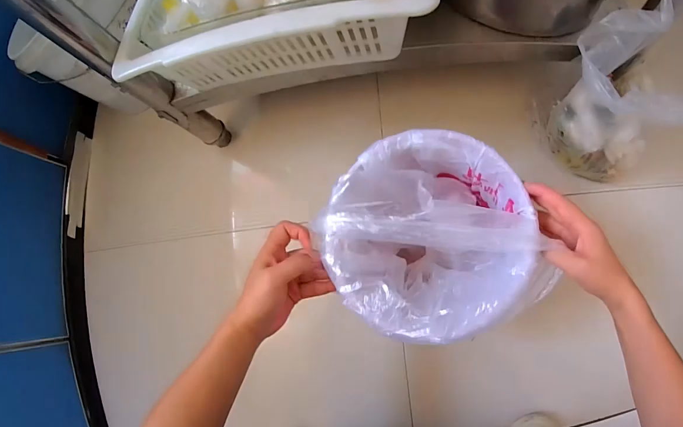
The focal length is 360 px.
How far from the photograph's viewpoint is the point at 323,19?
0.277 m

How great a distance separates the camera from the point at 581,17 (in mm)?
337

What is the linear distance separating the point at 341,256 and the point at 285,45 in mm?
232

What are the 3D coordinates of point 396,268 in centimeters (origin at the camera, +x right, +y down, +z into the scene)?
(5.9, 5.9, 38.0)

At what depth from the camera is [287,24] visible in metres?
0.282

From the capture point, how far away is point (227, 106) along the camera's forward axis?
0.632m

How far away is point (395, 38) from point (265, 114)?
0.359 metres

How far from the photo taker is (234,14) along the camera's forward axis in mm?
312

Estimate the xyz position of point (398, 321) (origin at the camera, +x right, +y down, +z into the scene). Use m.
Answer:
(0.052, 0.102, 0.327)

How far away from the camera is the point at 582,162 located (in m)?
0.444

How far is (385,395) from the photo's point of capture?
1.904ft

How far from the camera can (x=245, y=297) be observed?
1.117 feet

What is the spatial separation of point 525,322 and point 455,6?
1.573ft

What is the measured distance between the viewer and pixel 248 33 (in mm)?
291

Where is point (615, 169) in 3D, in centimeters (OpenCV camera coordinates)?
(41.8, -7.6, 43.7)

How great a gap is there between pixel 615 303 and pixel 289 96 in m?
0.591
